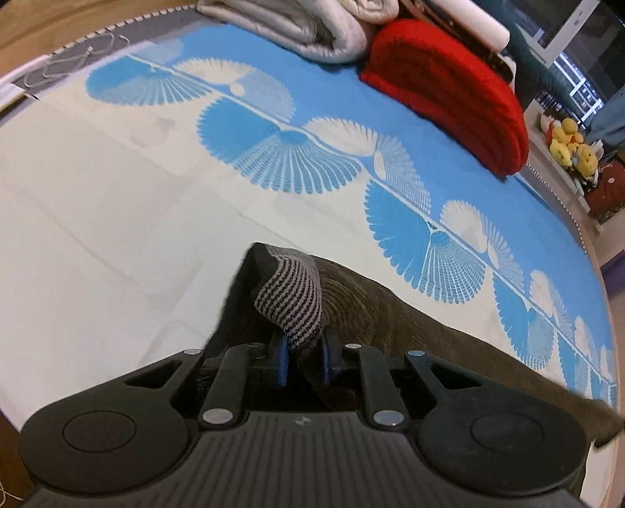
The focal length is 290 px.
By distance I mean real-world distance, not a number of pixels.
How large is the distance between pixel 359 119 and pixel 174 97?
1.218 ft

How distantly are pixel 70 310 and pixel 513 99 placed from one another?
41.63 inches

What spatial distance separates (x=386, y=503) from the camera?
0.034m

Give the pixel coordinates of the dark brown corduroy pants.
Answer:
(410, 335)

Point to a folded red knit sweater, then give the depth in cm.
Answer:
(449, 93), 61.2 cm

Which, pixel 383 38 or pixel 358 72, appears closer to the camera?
pixel 383 38

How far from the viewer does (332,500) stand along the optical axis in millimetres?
37

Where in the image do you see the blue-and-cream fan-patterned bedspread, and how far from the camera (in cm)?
(116,218), 26.8 cm

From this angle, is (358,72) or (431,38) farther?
(358,72)

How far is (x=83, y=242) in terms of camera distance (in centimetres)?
24.1

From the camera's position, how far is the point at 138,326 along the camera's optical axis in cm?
22.9

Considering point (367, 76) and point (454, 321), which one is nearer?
point (454, 321)

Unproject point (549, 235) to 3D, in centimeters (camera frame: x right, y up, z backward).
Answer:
(85.0, 8.6, -74.0)

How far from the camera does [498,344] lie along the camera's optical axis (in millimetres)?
394

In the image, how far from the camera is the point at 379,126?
57.3 centimetres

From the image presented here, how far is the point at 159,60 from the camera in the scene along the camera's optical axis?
17.26 inches

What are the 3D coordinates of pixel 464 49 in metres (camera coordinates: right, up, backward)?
(0.440, 0.583, -0.548)

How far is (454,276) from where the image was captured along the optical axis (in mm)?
425

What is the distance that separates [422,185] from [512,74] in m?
0.586

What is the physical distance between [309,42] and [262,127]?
423mm
